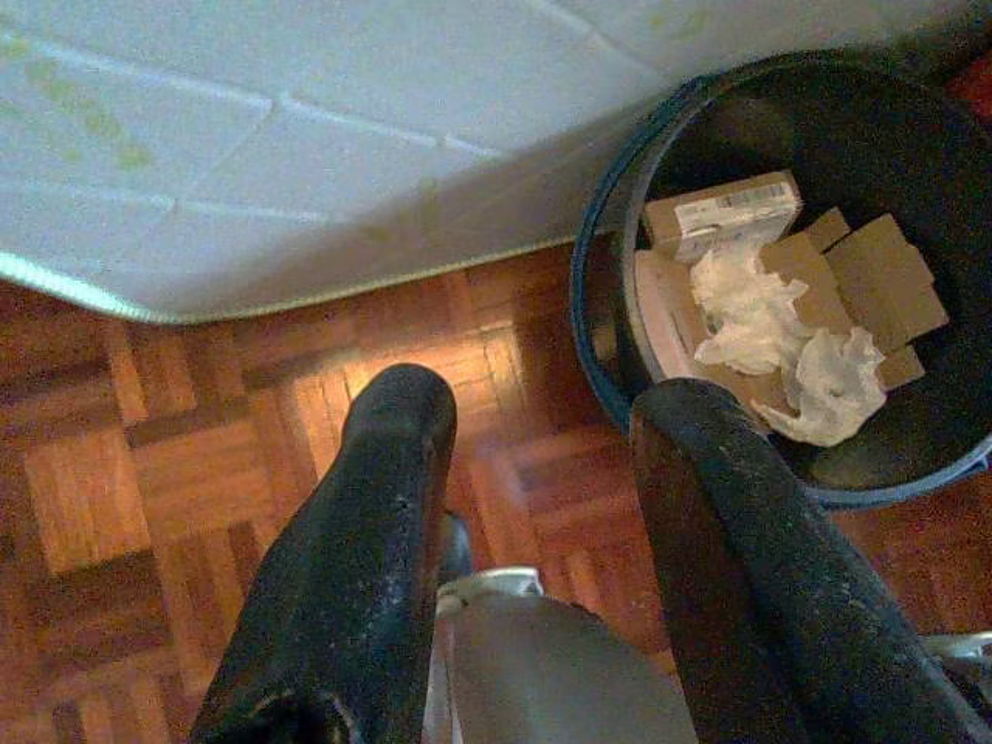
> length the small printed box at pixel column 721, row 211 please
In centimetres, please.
My estimate is 12.2 centimetres.
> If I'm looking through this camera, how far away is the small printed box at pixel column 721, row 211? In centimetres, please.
It's 50.1 centimetres away.
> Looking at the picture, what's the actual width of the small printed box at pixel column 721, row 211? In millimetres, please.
Around 45 millimetres across.
